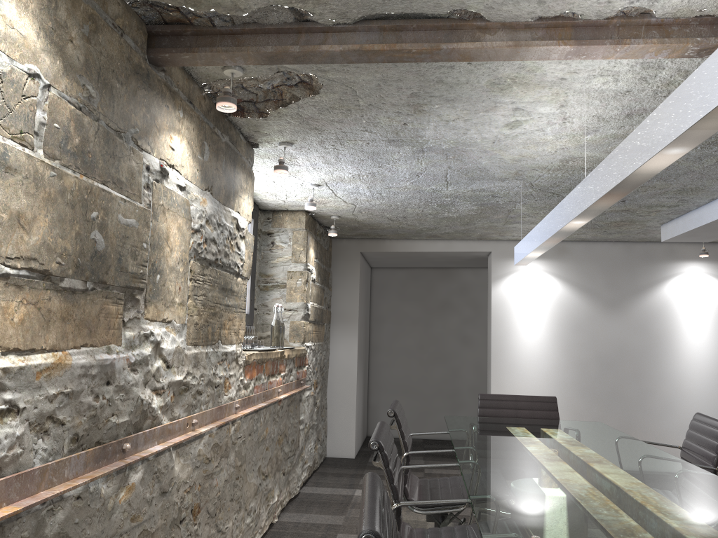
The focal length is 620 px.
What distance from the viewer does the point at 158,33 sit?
6.74 ft

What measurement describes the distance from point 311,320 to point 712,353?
3.76m

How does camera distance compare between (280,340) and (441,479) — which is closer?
(441,479)

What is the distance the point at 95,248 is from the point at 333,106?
132 centimetres

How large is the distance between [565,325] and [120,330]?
16.1 ft

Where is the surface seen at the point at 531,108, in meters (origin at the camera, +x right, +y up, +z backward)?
(0.74, 0.68, -2.65)

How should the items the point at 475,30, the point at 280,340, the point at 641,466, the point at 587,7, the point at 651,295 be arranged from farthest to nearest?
the point at 651,295, the point at 280,340, the point at 641,466, the point at 475,30, the point at 587,7

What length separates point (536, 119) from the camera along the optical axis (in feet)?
9.09

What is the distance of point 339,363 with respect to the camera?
6.11 m

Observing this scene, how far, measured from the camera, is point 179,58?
2.05 metres

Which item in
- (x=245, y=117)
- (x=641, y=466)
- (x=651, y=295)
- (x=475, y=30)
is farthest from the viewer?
(x=651, y=295)

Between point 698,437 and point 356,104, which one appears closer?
point 356,104

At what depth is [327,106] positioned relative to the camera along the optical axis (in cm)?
269

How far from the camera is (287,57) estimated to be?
202 cm

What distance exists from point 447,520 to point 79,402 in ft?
6.07

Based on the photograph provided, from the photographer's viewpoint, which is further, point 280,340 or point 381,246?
point 381,246

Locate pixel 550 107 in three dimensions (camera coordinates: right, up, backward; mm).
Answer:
(808, 681, -2621)

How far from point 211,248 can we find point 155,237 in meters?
0.52

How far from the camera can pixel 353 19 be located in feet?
6.38

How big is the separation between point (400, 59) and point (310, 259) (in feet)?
10.3

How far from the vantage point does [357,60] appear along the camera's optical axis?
2.03 metres

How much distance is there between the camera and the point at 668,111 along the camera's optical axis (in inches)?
56.8

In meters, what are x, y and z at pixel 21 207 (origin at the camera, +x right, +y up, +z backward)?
(-0.75, 0.14, -1.38)
